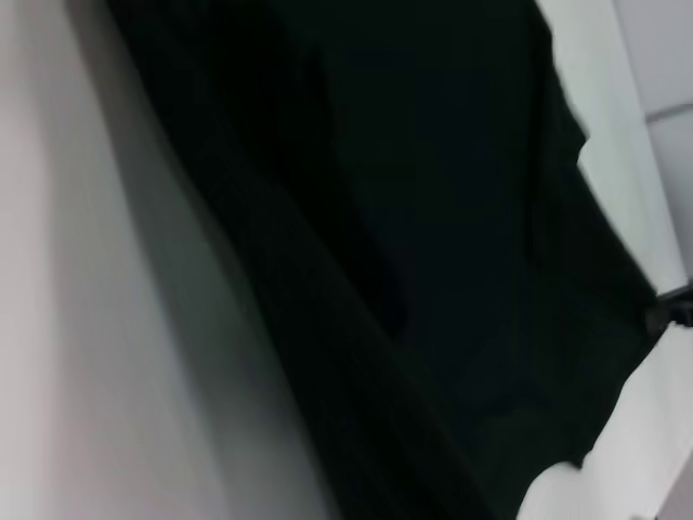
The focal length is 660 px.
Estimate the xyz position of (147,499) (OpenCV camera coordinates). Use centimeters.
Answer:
(-5.6, 6.9, 19.4)

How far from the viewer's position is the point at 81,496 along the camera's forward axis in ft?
0.59

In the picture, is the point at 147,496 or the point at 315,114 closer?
the point at 147,496

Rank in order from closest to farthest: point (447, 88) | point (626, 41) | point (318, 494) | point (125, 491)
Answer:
point (125, 491)
point (318, 494)
point (447, 88)
point (626, 41)

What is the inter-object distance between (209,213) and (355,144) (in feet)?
0.33

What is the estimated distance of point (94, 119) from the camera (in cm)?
20.6

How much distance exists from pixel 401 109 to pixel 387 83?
0.053 ft

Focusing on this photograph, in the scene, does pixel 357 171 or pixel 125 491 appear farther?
pixel 357 171

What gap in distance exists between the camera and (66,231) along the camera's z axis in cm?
19.2

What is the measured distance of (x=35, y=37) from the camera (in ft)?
0.64

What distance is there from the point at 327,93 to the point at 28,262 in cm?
16.2

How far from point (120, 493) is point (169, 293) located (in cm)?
6.2

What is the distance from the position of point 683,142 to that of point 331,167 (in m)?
0.71

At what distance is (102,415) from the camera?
0.620 ft

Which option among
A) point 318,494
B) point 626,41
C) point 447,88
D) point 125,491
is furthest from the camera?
point 626,41

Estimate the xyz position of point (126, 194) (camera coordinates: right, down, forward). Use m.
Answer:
(-0.067, -0.022, 0.210)

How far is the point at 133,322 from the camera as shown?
20.3 cm

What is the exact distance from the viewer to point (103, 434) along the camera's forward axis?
0.19 m

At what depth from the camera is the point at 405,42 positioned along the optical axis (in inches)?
14.44

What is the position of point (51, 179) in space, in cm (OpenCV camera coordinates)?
(-8.3, -2.4, 19.2)

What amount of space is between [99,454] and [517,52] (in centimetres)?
42.2

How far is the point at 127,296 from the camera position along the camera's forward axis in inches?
8.00

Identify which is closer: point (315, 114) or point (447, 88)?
point (315, 114)
